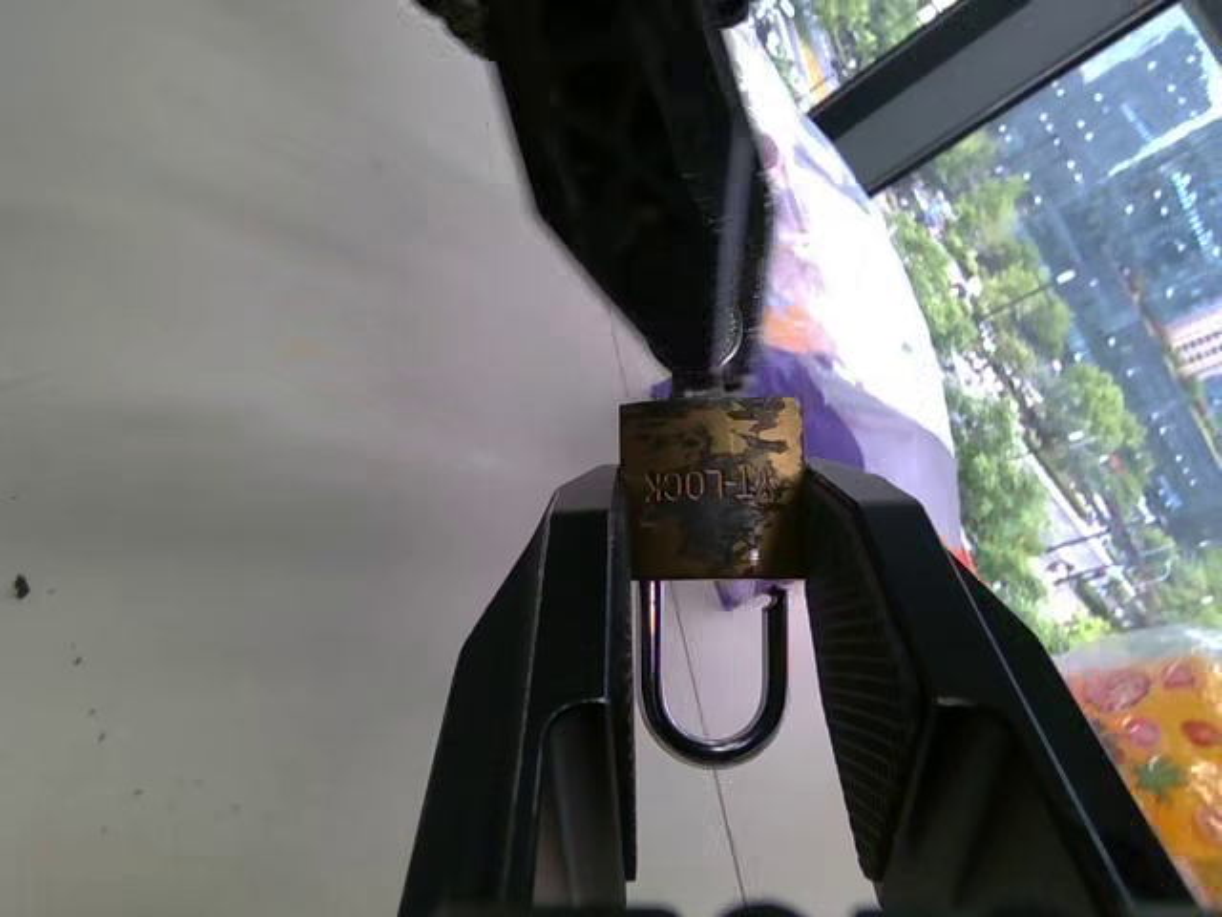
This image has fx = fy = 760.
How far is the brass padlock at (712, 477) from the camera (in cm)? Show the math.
Real size ≈ 2.3 cm
Opposite edges: (712, 394), (712, 577)
Apparent size = 577 - 394 = 183 px
Depth = focal length · real size / apparent size = 760 · 2.3 / 183 = 9.6 cm
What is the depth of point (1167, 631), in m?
0.323
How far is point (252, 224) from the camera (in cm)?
24.8
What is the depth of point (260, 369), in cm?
22.4
